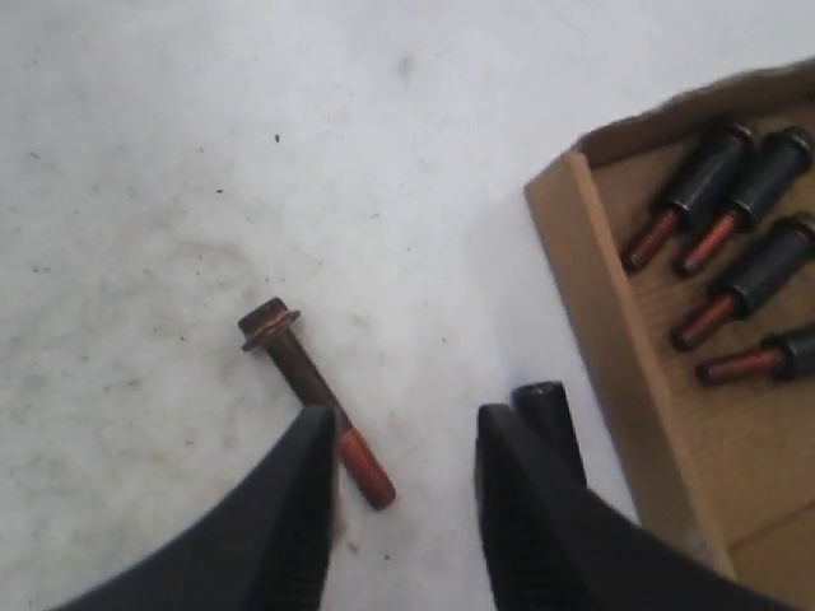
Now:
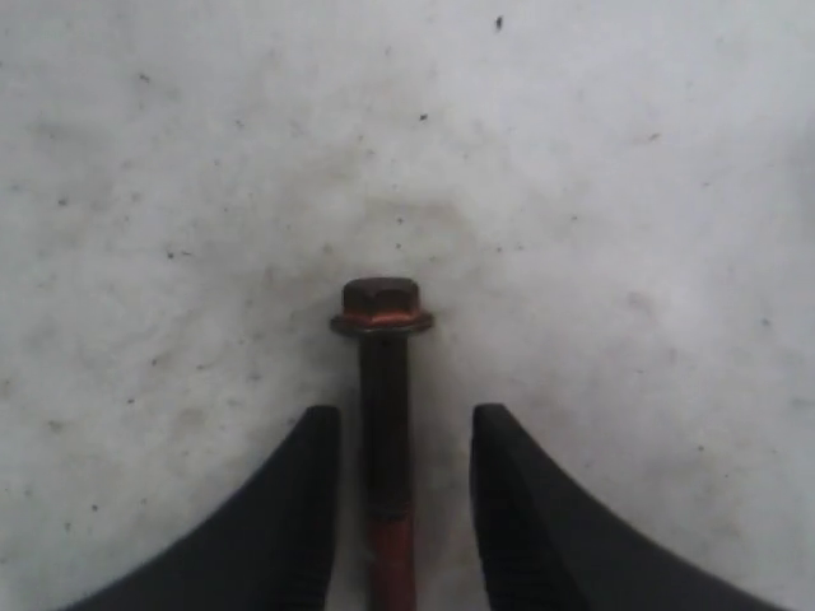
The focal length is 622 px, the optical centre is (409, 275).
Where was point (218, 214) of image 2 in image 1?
[72, 245]
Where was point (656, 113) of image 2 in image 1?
[379, 201]
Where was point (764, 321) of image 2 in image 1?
[450, 338]
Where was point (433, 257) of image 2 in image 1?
[222, 282]
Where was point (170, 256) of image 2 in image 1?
[34, 270]
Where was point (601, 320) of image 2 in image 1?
[338, 331]
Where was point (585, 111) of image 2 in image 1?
[332, 196]
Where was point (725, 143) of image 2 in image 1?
[424, 222]
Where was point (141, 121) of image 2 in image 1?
[27, 182]
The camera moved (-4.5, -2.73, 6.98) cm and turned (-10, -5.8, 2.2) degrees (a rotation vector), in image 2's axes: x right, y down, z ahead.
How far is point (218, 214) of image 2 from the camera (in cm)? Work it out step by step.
In image 1: (72, 245)
Lens distortion: small
With the camera's turn undone = (72, 245) rotated by (10, 5.8, -2.2) degrees = (140, 150)
Parallax in x = 140 - 218 = -78 px
Pixels from centre = 140 - 409 = -269 px
Depth = (focal length × move right - pixels from centre × move ahead) / parallax = (622 × (-4.5) - (-269) × 6.98) / (-78) = (-2799 - (-1877.62)) / (-78) = -921.38 / (-78) = 11.8 cm
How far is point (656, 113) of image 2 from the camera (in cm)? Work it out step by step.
In image 1: (379, 201)
Lens distortion: small
With the camera's turn undone = (379, 201) rotated by (10, 5.8, -2.2) degrees = (437, 87)
Parallax in x = 437 - 656 = -219 px
Pixels from centre = 437 - 409 = 28 px
Depth = (focal length × move right - pixels from centre × move ahead) / parallax = (622 × (-4.5) - 28 × 6.98) / (-219) = (-2799 - 195.44) / (-219) = -2994.44 / (-219) = 13.7 cm
